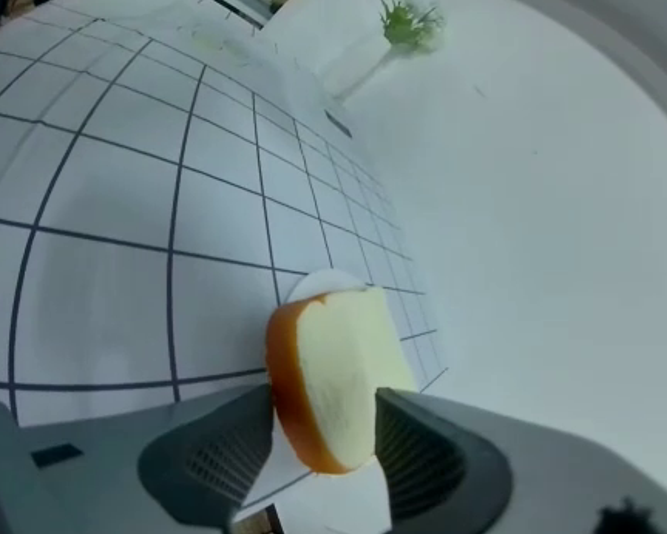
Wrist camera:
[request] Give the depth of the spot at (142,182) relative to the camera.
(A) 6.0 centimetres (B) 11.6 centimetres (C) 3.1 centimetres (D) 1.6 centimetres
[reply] B
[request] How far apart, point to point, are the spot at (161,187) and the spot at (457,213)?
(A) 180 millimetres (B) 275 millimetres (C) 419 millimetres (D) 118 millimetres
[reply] C
